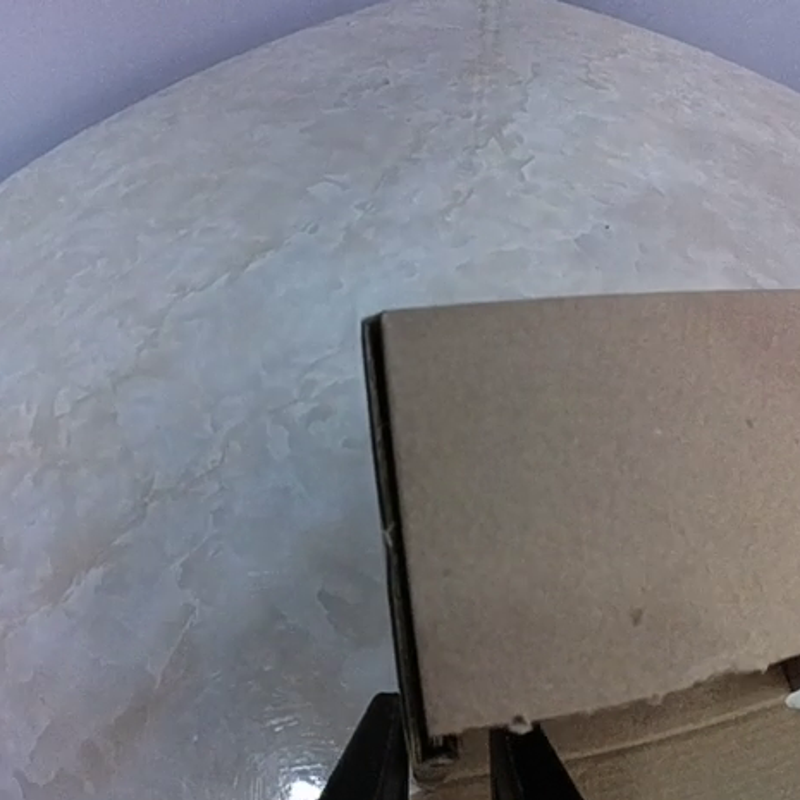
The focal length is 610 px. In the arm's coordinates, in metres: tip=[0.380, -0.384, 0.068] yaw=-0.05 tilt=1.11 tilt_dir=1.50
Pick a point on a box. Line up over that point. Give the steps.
Box: pixel (652, 498)
Where the gripper would land: (446, 714)
Gap right in the picture ≈ 0.024 m
Gap up in the picture ≈ 0.017 m
Picture right, in the arm's axes = (cos(yaw), sin(yaw)) = (cos(-0.05), sin(-0.05)) = (0.999, -0.050)
Picture up, in the arm's axes = (-sin(yaw), cos(yaw)) = (0.050, 0.999)
Move = gap right × picture right + gap up × picture up = 0.024 × (0.999, -0.050) + 0.017 × (0.050, 0.999) = (0.025, 0.016) m
Target = tip + move = (0.380, -0.384) + (0.025, 0.016) = (0.405, -0.368) m
Distance to move = √(0.025² + 0.016²) = 0.030 m
Already lined up (within 0.02 m)? 0.030 ≥ 0.02, so no
